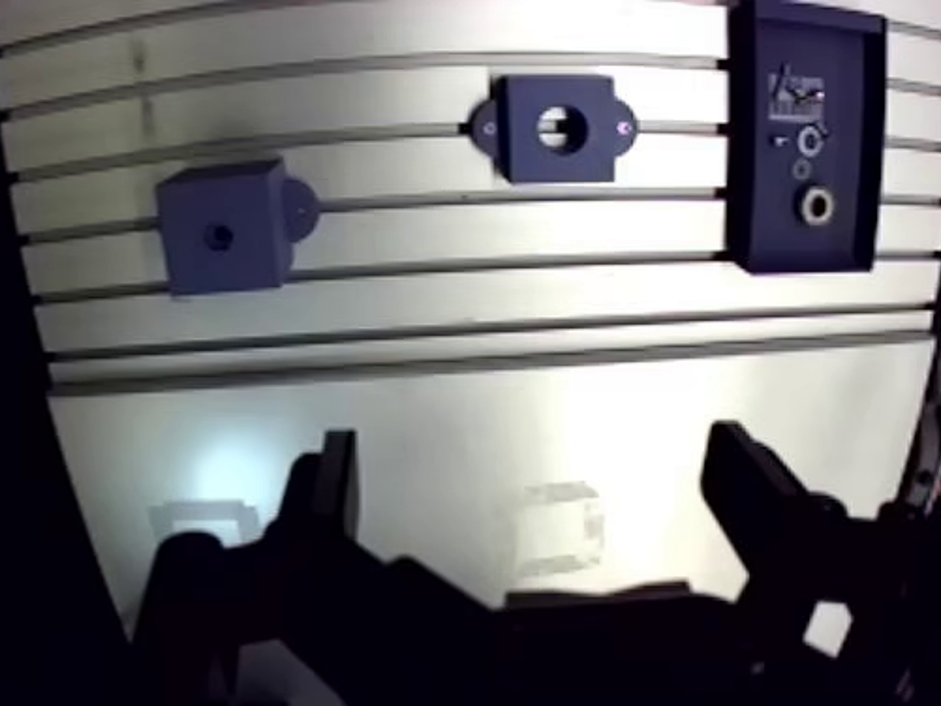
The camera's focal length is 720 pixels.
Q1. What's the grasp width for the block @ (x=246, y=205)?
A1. 0.081 m

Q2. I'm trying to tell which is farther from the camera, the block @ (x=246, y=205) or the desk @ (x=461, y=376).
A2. the desk

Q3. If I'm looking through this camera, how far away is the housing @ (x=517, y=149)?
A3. 0.465 m

